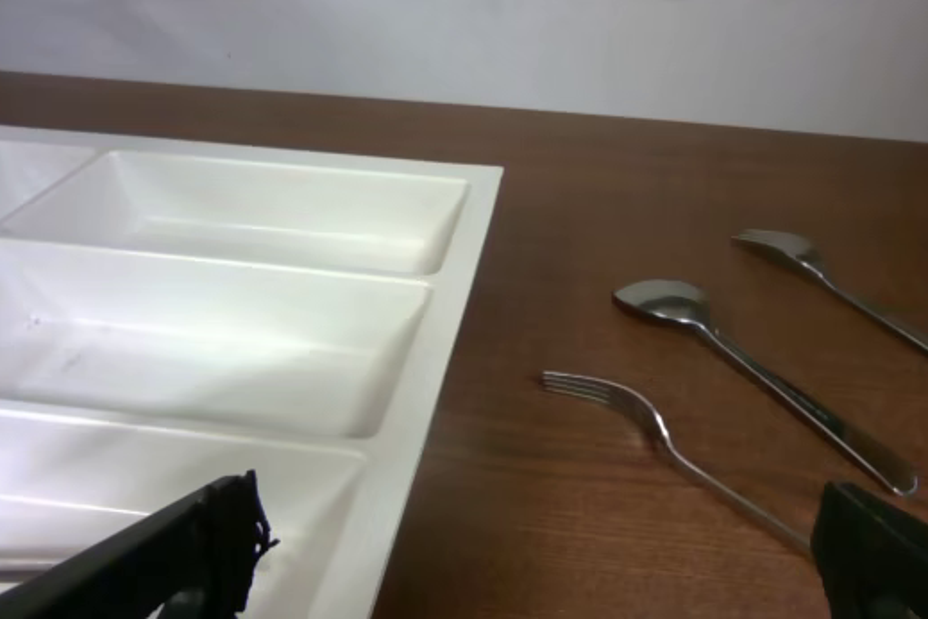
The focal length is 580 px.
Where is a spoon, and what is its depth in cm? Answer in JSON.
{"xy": [664, 299], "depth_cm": 35.4}
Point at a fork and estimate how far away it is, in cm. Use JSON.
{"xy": [785, 245], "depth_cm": 40.3}
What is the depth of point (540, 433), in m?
0.29
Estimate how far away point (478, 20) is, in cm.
54.3
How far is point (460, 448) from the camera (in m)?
0.28
